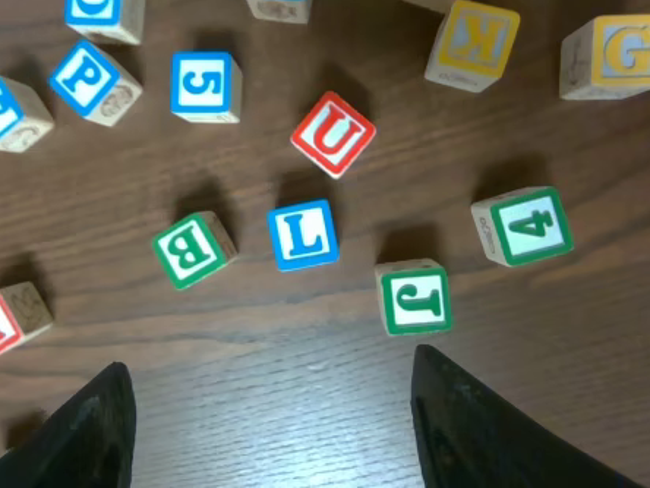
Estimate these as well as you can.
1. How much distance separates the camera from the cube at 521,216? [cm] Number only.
21.4
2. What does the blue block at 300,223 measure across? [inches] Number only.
1.2
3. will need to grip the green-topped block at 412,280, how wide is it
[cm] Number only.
3.2
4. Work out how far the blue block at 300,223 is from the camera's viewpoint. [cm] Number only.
22.9
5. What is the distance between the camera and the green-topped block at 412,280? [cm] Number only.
22.3
